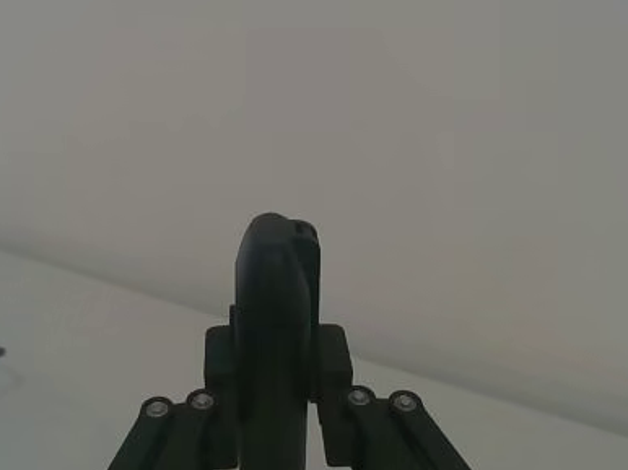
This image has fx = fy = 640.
Relative to the camera, the point at x=497, y=108 sits at a depth of 38.9 cm.
Weighing the point at x=261, y=265 against the point at x=212, y=277 for camera distance, the nearer is the point at x=261, y=265.
Looking at the point at x=350, y=122 and the point at x=428, y=428, what sits nearer the lens is the point at x=428, y=428.
Between the point at x=397, y=83 and the point at x=34, y=62, the one closer to the camera is the point at x=397, y=83.
